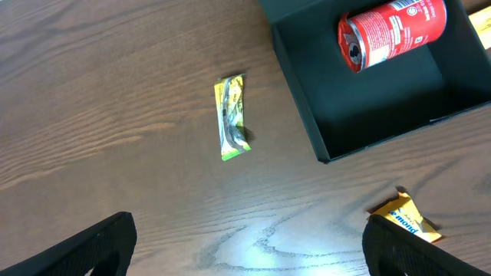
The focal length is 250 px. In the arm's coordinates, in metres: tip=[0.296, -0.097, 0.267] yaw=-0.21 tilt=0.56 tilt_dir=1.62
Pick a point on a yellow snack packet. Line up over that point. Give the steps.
Yellow snack packet: pixel (400, 211)
Spot straight below the gripper: (275, 176)
Offset right in the image ≈ 0.160 m
Offset up in the image ≈ -0.040 m
Image right, in the arm's axes = (cos(yaw), sin(yaw)) = (cos(-0.21), sin(-0.21)) = (0.978, -0.208)
Image up, in the arm's axes = (-sin(yaw), cos(yaw)) = (0.208, 0.978)
Move = offset right × image right + offset up × image up = 0.160 × (0.978, -0.208) + (-0.040) × (0.208, 0.978) = (0.148, -0.072) m
New position = tip + move = (0.296, -0.097) + (0.148, -0.072) = (0.444, -0.169) m
Length of the move = √(0.148² + (-0.072)²) = 0.165 m
Already lined up (within 0.02 m)? 0.165 ≥ 0.02, so no
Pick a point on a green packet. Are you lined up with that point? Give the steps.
Green packet: pixel (229, 85)
Spot straight below the gripper: (275, 176)
Offset right in the image ≈ -0.064 m
Offset up in the image ≈ 0.128 m
Image right, in the arm's axes = (cos(yaw), sin(yaw)) = (cos(-0.21), sin(-0.21)) = (0.978, -0.208)
Image up, in the arm's axes = (-sin(yaw), cos(yaw)) = (0.208, 0.978)
Move = offset right × image right + offset up × image up = -0.064 × (0.978, -0.208) + 0.128 × (0.208, 0.978) = (-0.036, 0.138) m
New position = tip + move = (0.296, -0.097) + (-0.036, 0.138) = (0.260, 0.041) m
Length of the move = √((-0.036)² + 0.138²) = 0.143 m
Lined up (within 0.02 m)? 0.143 ≥ 0.02, so no
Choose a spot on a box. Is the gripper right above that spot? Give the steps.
Box: pixel (362, 107)
Spot straight below the gripper: (275, 176)
Offset right in the image ≈ 0.122 m
Offset up in the image ≈ 0.099 m
Image right, in the arm's axes = (cos(yaw), sin(yaw)) = (cos(-0.21), sin(-0.21)) = (0.978, -0.208)
Image up, in the arm's axes = (-sin(yaw), cos(yaw)) = (0.208, 0.978)
Move = offset right × image right + offset up × image up = 0.122 × (0.978, -0.208) + 0.099 × (0.208, 0.978) = (0.140, 0.071) m
New position = tip + move = (0.296, -0.097) + (0.140, 0.071) = (0.436, -0.026) m
Length of the move = √(0.140² + 0.071²) = 0.157 m
Lined up (within 0.02 m)? 0.157 ≥ 0.02, so no
